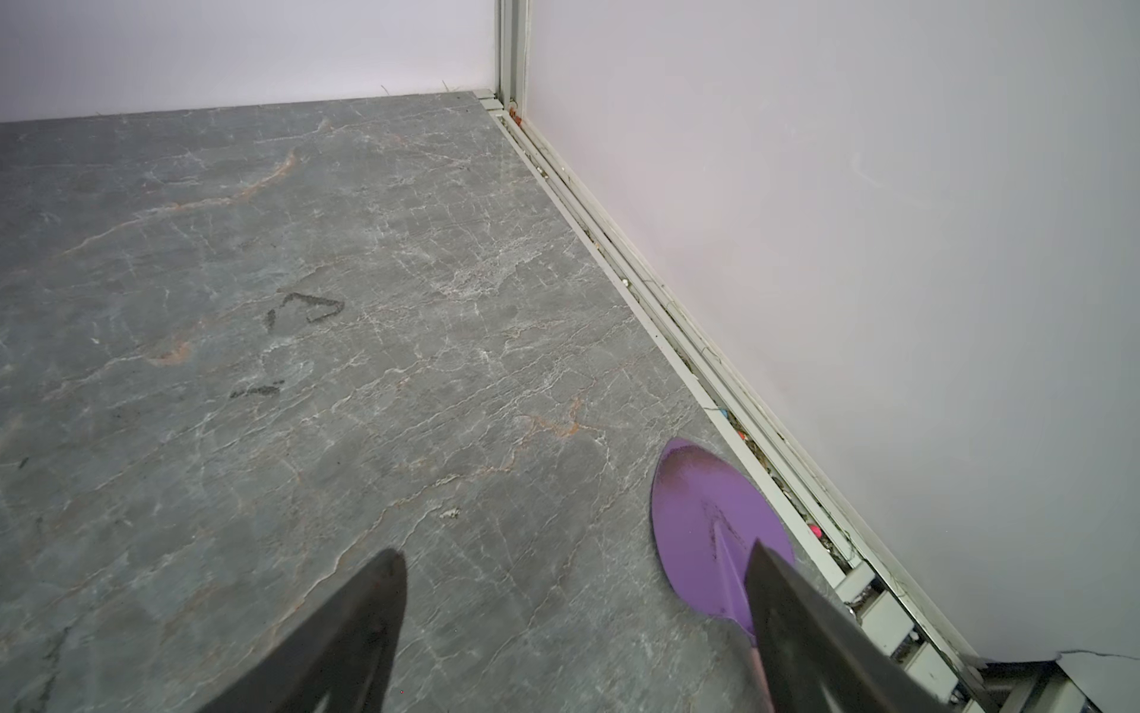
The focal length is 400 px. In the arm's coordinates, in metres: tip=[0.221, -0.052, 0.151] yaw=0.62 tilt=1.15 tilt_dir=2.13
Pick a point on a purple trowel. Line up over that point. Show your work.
Purple trowel: at (710, 513)
Going straight down, the gripper lands at: (537, 634)
Gap right in the image ≈ 0.095 m
Gap up in the image ≈ 0.052 m
Image right, in the arm's axes = (cos(yaw), sin(yaw)) = (cos(0.62), sin(0.62)) = (0.814, 0.581)
Image up, in the arm's axes = (-sin(yaw), cos(yaw)) = (-0.581, 0.814)
Move = gap right × image right + gap up × image up = 0.095 × (0.814, 0.581) + 0.052 × (-0.581, 0.814) = (0.047, 0.098) m
Target = tip + move = (0.221, -0.052) + (0.047, 0.098) = (0.268, 0.046) m
Distance to move = √(0.047² + 0.098²) = 0.109 m
Lined up to begin with (within 0.02 m)? 0.109 ≥ 0.02, so no
